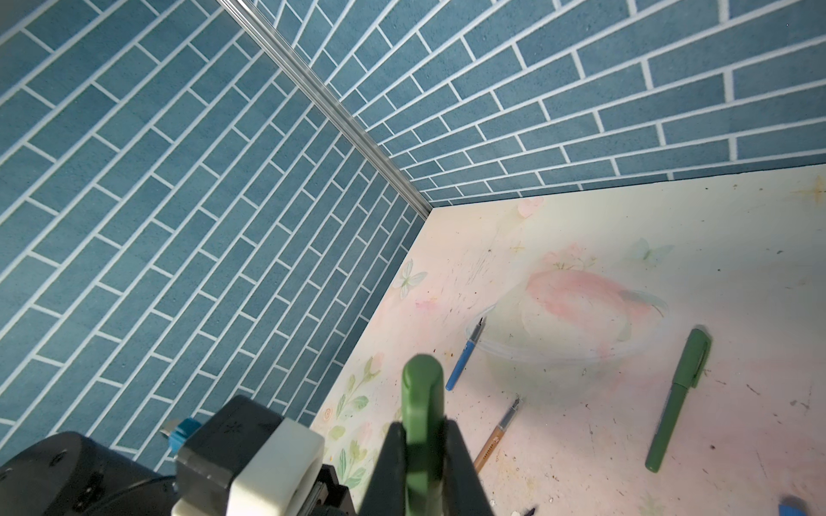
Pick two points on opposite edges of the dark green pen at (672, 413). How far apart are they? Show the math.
True size ≈ 13.8 cm
Endpoints: (651, 470), (704, 331)
Size in pixels = √((704 - 651)² + (470 - 331)²) = 149 px
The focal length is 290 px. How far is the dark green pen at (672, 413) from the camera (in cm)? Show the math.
Distance from the camera = focal length × true size / size in pixels = 290 × 13.8 / 149 = 26.9 cm
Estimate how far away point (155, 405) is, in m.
0.539
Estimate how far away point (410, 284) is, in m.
0.697
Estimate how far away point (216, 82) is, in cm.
55.4
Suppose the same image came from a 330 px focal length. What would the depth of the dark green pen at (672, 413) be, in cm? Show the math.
Distance from the camera = focal length × true size / size in pixels = 330 × 13.8 / 149 = 30.6 cm
